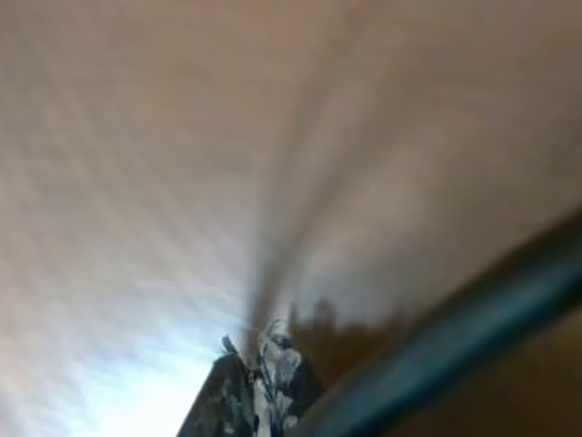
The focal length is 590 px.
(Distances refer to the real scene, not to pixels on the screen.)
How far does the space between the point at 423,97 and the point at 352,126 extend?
0.014 meters

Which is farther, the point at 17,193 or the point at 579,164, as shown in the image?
the point at 17,193

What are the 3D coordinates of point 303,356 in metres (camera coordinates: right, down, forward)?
(0.002, 0.024, 0.105)

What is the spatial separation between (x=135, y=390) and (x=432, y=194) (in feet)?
0.219

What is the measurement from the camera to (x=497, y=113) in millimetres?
105

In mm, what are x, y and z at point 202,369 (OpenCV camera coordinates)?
(-17, 28, 110)

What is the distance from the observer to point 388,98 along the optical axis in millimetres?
109

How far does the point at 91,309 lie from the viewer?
0.117m

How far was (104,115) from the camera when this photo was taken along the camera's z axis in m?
0.122

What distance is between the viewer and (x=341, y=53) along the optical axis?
11.2 centimetres

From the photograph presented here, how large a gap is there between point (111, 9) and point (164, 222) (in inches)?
1.92

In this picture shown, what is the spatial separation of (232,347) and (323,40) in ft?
0.199

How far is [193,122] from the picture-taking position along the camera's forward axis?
4.60 inches

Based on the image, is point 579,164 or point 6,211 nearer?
point 579,164

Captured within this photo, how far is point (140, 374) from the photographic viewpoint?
0.113m

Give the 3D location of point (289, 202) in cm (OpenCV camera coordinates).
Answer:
(0.0, -0.3, 11.1)

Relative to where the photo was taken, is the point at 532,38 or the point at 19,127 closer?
the point at 532,38

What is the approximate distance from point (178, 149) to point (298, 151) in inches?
0.96

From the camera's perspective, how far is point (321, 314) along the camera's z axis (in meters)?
0.107

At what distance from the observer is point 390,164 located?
10.8 centimetres

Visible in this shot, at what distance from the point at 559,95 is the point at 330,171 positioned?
0.134ft
